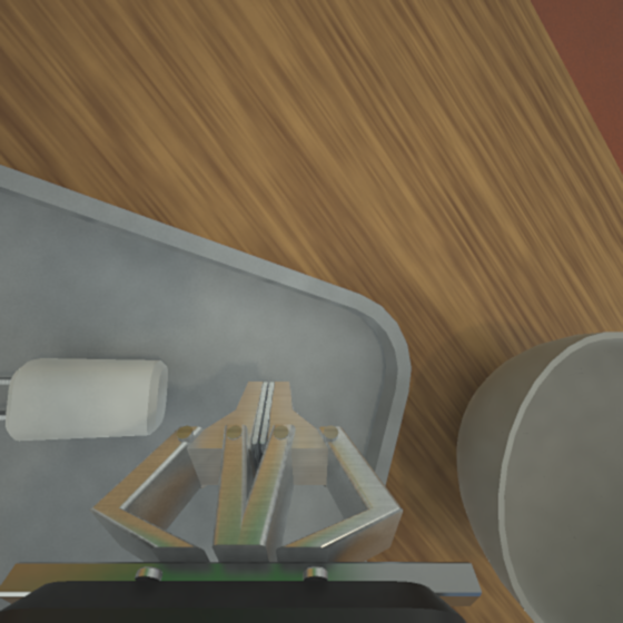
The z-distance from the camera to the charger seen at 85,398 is 104 mm.
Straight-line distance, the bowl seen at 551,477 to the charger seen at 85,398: 266 mm.
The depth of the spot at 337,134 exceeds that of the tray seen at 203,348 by 26 mm.
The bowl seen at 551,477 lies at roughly 189 mm from the camera.
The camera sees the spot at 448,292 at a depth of 180 mm.
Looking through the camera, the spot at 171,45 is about 140 mm away.
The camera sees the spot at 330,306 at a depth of 155 mm.
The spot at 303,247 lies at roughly 155 mm from the camera.
